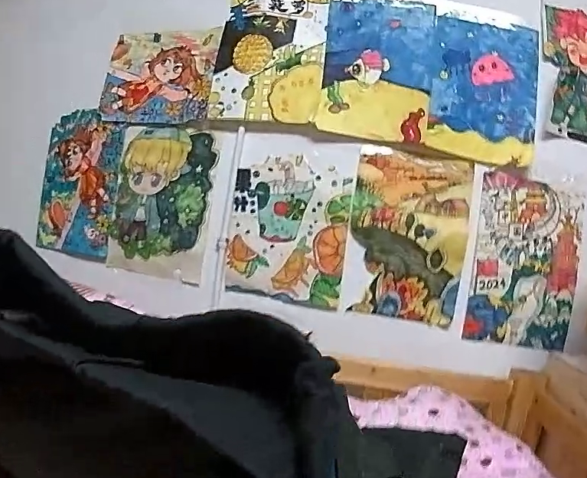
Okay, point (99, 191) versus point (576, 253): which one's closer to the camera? Looks like point (576, 253).
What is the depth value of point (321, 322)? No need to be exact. That's 102 centimeters.
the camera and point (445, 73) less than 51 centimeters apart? No
